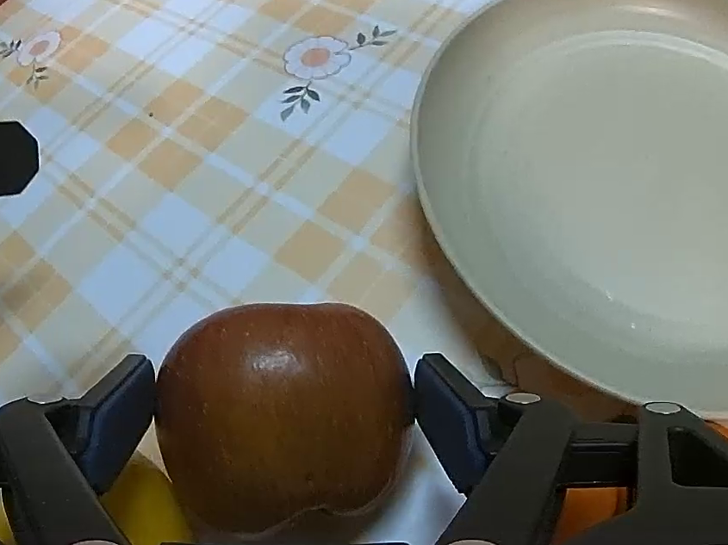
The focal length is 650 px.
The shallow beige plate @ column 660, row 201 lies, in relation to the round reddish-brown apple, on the right side of it in the image.
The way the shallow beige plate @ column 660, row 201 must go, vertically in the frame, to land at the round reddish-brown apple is down.
